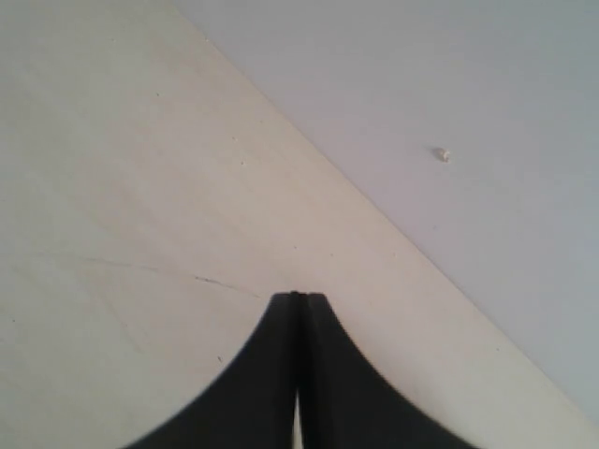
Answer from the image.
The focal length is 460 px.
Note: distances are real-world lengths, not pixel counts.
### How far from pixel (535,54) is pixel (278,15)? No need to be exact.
31 cm

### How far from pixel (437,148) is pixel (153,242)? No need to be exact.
42 cm

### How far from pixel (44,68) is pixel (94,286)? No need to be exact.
20 cm

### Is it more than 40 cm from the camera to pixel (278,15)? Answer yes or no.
yes

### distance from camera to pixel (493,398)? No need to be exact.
58 cm

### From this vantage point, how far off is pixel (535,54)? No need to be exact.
54 cm

